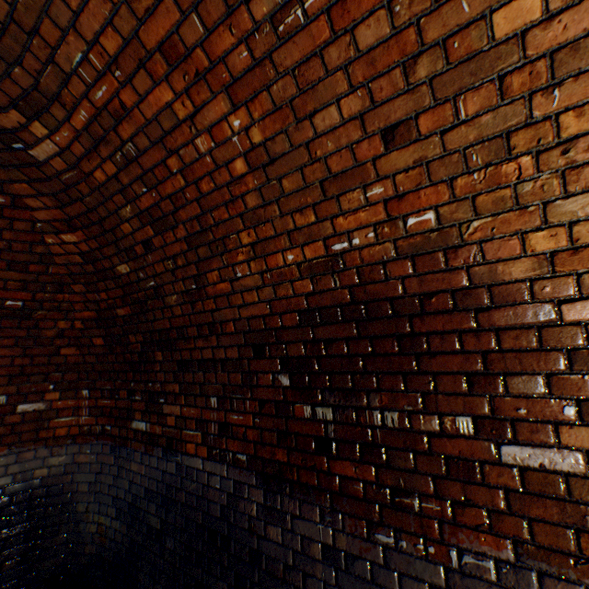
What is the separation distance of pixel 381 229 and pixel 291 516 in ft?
5.70

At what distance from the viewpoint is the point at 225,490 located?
2.09 m

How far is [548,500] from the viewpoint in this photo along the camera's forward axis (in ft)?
3.69

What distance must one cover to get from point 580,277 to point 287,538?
78.5 inches

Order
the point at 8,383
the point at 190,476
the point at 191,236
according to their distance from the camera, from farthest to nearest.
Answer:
the point at 8,383 > the point at 190,476 > the point at 191,236

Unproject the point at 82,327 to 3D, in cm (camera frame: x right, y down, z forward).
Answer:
(-223, 34, 310)

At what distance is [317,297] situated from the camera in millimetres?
1679

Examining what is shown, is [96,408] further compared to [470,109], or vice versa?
[96,408]

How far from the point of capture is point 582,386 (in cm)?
109

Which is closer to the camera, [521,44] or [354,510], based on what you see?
[521,44]

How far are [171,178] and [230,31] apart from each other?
34.4 inches

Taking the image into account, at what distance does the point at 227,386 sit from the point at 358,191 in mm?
1604

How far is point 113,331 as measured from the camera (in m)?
3.03

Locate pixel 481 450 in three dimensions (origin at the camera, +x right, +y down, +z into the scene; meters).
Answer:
(0.80, 0.67, 1.26)

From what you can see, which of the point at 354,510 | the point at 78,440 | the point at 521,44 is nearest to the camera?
the point at 521,44

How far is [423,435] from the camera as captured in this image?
1.39 meters

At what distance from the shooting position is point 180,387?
2.48 meters

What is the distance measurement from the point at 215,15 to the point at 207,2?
5cm

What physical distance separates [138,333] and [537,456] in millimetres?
2970

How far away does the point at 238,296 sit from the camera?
2.01 meters

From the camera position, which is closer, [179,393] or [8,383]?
[179,393]

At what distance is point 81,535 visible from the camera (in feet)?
9.71

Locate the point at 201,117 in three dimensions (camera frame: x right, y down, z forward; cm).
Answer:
(-48, -92, 152)
